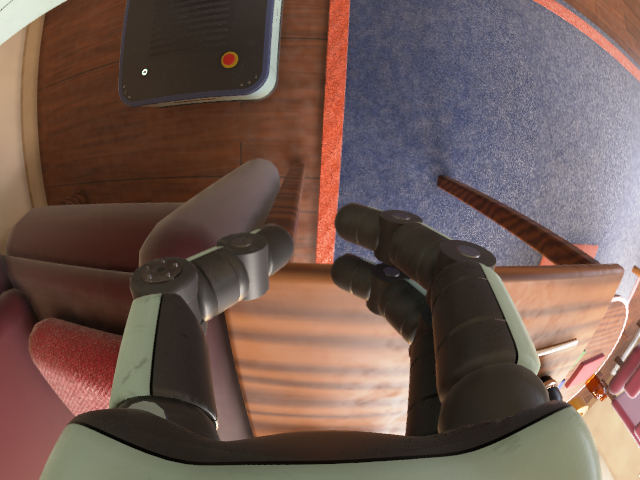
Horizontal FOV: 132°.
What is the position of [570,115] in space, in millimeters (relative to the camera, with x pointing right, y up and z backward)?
(1207, 600, -852)

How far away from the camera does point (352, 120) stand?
90.2 centimetres

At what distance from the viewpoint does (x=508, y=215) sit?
1.898ft

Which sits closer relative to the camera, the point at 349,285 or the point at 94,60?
the point at 349,285

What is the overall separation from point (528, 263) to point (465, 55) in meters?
1.055

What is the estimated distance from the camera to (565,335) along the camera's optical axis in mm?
312

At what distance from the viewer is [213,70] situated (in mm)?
612

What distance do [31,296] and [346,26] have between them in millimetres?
1311

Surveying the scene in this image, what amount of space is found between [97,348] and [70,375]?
0.365ft

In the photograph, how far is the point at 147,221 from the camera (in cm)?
58.9

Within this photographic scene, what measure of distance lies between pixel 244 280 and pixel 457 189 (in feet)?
2.948

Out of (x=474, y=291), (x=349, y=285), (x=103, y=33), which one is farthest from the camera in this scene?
(x=103, y=33)

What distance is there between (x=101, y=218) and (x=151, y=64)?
46.0 cm

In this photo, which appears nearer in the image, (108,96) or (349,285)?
(349,285)

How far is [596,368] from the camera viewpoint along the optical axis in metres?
0.983

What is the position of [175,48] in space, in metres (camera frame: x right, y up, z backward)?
(-0.404, 0.535, -0.574)

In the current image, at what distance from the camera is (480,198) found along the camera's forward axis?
0.707 meters

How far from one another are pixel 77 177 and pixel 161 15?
883 mm

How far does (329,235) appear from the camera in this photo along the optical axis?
1066 mm

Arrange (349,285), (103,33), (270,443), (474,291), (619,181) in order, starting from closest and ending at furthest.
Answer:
(270,443) < (474,291) < (349,285) < (103,33) < (619,181)

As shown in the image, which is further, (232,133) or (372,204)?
(372,204)

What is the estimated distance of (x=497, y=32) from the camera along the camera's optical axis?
0.734 meters

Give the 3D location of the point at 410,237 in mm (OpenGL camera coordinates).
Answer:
(37, 1, -110)
